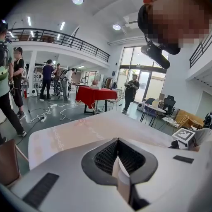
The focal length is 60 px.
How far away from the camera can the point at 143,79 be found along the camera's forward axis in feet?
11.549

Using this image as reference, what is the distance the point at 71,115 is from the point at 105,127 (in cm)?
151.6

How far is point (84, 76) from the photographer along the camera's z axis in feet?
21.697

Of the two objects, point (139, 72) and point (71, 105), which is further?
point (139, 72)

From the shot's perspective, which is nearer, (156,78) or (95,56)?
(156,78)

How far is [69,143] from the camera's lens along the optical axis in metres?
0.222

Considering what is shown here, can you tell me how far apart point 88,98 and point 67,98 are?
194.1cm

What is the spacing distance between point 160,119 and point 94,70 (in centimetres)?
677.7

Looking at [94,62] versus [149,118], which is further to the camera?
[94,62]

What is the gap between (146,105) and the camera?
1.106 meters

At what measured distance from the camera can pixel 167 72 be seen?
225.0cm

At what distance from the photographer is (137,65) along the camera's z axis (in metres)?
3.552

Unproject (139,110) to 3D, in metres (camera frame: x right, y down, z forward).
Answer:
(1.621, 0.237, 2.826)

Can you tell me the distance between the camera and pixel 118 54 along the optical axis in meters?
4.183

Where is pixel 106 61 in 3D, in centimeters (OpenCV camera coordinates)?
(-9.6, -378.6, 481.3)

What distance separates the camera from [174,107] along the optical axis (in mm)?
2027

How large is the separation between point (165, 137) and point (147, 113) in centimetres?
135.3
